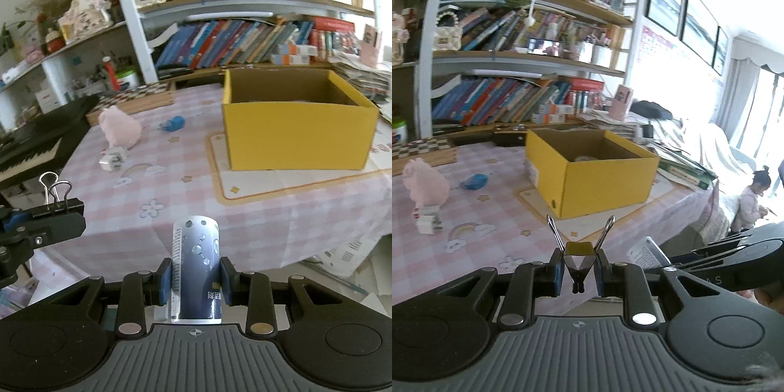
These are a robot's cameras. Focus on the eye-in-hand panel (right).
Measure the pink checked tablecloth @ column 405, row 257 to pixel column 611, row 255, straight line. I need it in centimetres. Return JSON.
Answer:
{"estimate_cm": 37.5}
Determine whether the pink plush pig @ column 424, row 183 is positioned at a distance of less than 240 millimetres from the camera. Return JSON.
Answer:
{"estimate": false}
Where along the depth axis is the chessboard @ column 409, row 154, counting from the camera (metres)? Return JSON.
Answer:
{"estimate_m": 0.463}
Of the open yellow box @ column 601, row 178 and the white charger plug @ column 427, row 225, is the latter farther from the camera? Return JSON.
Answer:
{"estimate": false}
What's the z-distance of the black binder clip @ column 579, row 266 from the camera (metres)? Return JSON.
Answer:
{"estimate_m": 0.126}
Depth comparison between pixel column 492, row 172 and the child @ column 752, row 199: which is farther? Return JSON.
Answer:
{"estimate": "child @ column 752, row 199"}
